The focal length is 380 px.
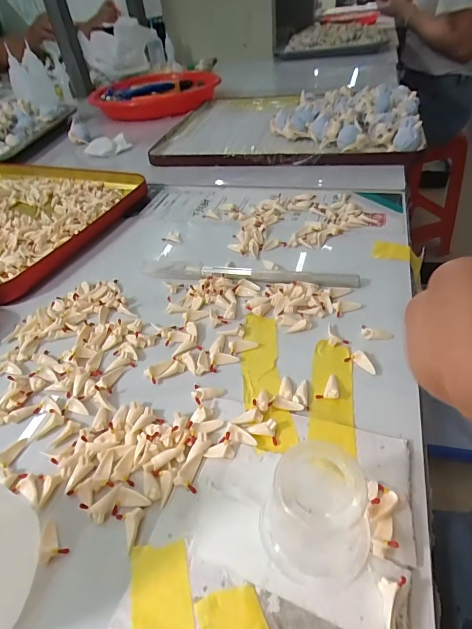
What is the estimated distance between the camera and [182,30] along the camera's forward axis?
1014 mm

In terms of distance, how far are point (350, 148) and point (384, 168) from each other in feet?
0.139

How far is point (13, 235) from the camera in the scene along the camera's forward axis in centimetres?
32.5

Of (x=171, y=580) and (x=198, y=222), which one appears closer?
(x=171, y=580)

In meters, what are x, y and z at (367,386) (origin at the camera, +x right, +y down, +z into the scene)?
(0.065, 0.036, 0.186)

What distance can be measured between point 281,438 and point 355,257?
0.506ft

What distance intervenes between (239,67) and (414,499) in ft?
3.400

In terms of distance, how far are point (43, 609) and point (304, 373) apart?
14.1 centimetres

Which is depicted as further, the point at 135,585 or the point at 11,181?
the point at 11,181

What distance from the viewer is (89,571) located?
13.7cm

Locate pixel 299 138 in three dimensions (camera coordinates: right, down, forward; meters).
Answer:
(0.074, -0.204, 0.437)

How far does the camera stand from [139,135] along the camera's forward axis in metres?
0.557

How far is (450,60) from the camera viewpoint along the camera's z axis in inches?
57.72

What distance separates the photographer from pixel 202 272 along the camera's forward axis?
10.36 inches

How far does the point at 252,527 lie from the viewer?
13.7 cm

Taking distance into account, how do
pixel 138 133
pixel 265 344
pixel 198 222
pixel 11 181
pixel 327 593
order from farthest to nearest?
pixel 138 133, pixel 11 181, pixel 198 222, pixel 265 344, pixel 327 593

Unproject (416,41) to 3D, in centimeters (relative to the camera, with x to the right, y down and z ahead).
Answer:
(61.3, -92.8, 128.3)

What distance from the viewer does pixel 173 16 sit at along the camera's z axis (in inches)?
38.57

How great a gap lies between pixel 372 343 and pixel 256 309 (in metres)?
0.069

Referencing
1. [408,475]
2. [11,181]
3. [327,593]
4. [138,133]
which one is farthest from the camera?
[138,133]

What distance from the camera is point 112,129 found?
0.576m

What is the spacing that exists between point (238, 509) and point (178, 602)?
0.114 feet
